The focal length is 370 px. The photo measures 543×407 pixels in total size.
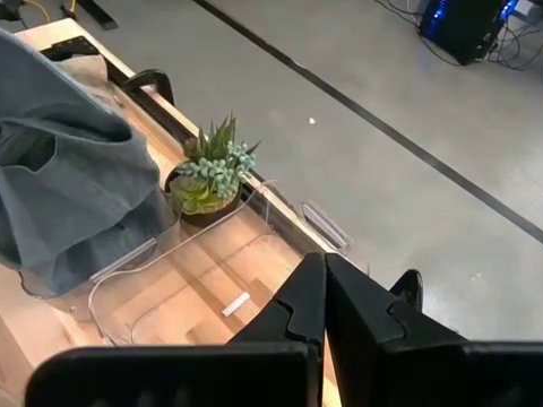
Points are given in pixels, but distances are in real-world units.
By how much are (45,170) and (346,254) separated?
0.367m

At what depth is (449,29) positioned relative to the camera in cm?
241.5

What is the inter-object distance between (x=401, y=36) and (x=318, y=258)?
291.6 cm

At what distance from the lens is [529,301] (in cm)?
139.6

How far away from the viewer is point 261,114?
1.961 m

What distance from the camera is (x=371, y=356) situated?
0.204ft

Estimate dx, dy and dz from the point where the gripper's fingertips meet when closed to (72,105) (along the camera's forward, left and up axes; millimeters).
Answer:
(236, 198, 108)

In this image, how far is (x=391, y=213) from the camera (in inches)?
64.04

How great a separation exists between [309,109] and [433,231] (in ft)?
3.067

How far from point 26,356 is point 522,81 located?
114.79 inches

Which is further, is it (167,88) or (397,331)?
(167,88)

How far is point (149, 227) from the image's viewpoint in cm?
45.1

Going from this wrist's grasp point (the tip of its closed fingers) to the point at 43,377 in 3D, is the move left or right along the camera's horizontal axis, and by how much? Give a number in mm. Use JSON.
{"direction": "left", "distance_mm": 39}

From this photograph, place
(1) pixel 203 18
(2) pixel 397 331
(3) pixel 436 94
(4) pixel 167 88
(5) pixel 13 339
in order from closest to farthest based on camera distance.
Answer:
(2) pixel 397 331
(5) pixel 13 339
(4) pixel 167 88
(3) pixel 436 94
(1) pixel 203 18

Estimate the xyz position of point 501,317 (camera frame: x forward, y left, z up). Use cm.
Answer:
(135.0, -88.9, -43.9)

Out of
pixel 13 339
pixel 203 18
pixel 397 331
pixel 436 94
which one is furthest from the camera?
pixel 203 18

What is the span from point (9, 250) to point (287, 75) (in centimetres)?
202.7

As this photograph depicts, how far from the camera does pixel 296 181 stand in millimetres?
1704

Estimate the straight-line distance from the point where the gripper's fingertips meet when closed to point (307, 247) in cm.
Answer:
39.8

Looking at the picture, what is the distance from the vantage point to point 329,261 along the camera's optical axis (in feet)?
0.318

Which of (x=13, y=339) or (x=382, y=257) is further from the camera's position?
(x=382, y=257)

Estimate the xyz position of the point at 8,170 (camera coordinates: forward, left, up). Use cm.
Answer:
(34.8, 24.1, 3.1)

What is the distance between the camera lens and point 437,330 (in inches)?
2.39

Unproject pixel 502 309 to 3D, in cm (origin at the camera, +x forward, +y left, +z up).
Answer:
(137.0, -90.6, -41.5)

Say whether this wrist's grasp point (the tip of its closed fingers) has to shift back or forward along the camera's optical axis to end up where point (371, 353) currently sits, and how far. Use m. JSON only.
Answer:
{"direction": "back", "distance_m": 0.046}

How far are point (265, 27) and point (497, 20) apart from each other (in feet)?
4.829
